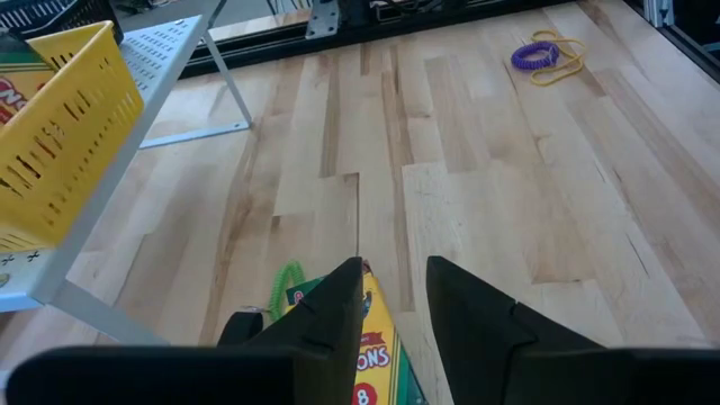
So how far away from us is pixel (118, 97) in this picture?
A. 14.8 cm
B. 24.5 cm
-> B
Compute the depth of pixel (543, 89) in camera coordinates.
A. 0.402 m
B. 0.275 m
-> A
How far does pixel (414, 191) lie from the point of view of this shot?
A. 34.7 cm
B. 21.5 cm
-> A
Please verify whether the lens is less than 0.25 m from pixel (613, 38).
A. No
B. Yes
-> A
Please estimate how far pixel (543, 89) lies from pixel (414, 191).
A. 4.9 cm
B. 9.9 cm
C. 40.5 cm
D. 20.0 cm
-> D
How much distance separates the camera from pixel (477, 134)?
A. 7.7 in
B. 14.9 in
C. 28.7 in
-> B
